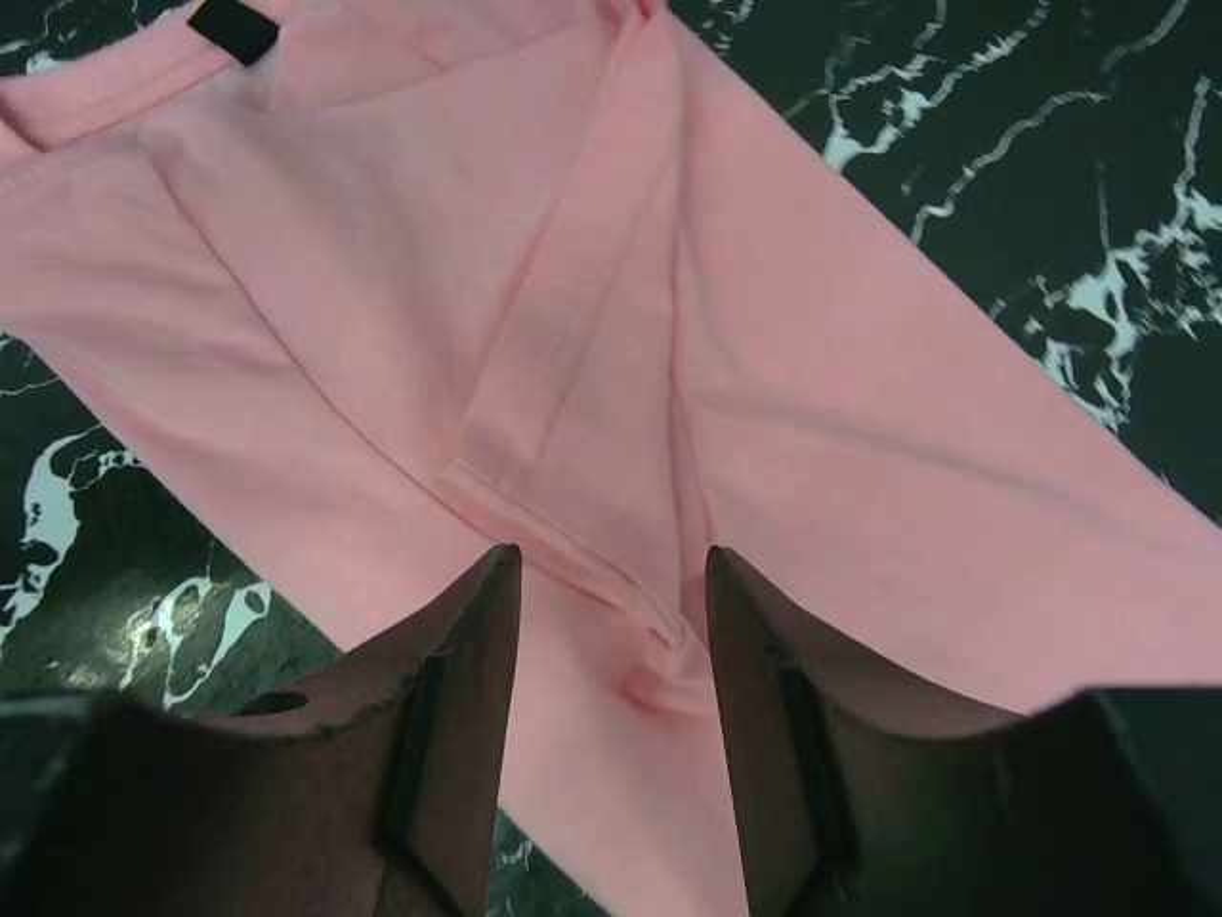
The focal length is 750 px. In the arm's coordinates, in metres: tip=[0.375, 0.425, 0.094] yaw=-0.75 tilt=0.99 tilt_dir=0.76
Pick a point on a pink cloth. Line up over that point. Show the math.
Pink cloth: pixel (434, 285)
Spot straight below the gripper: (597, 561)
Gap right in the picture ≈ -0.046 m
Gap up in the picture ≈ 0.080 m
Picture right, in the arm's axes = (cos(yaw), sin(yaw)) = (cos(-0.75), sin(-0.75)) = (0.732, -0.682)
Picture up, in the arm's axes = (-sin(yaw), cos(yaw)) = (0.682, 0.732)
Move = gap right × picture right + gap up × picture up = -0.046 × (0.732, -0.682) + 0.080 × (0.682, 0.732) = (0.021, 0.090) m
Target = tip + move = (0.375, 0.425) + (0.021, 0.090) = (0.396, 0.515) m
Length of the move = √(0.021² + 0.090²) = 0.092 m
Already lined up (within 0.02 m)? 0.092 ≥ 0.02, so no
